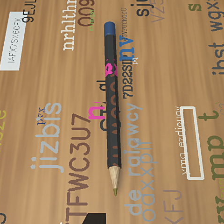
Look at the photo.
<question>I'm trying to tell which is farther from the camera, the surface at (130,62) or the surface at (219,191). Answer in a sentence.</question>
<answer>Of the pair the surface at (130,62) and the surface at (219,191), the one farther out is the surface at (130,62).</answer>
<question>How far away does the pencil located at (112,105) sit from the point where this was shot (mm)? Answer in a sentence.</question>
<answer>The distance between the camera and the pencil located at (112,105) comes out to 227 mm.</answer>
<question>How far does the surface at (60,147) lie from the point of view of this shot (mm)? Answer in a sentence.</question>
<answer>The camera sees the surface at (60,147) at a depth of 221 mm.</answer>
<question>Give me the depth of the surface at (22,136). [mm] Answer in a sentence.</question>
<answer>From where the picture was taken, the surface at (22,136) is about 224 mm away.</answer>
